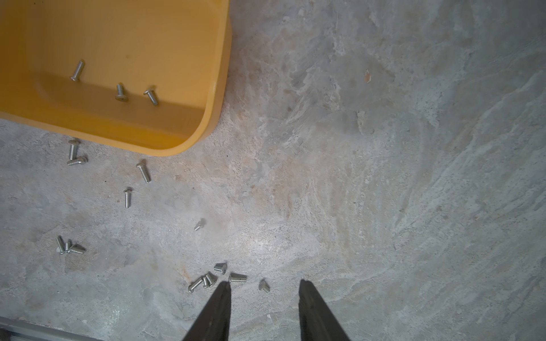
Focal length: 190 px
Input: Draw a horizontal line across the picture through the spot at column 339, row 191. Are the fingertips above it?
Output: Nope.
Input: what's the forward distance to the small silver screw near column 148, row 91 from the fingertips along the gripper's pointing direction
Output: 17.4 centimeters.
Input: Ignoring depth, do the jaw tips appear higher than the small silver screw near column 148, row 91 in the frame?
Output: Nope.
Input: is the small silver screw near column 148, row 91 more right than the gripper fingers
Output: Nope.
